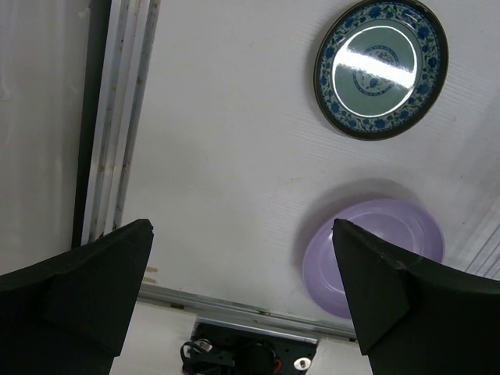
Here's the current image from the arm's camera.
**Does the end effector need a leftward or rightward shift to align with the plate at pixel (380, 68)?**
right

**From this vantage point, how far off is the plate at pixel (380, 68)? Roughly is fine. Don't use digits.**
thirty-four centimetres

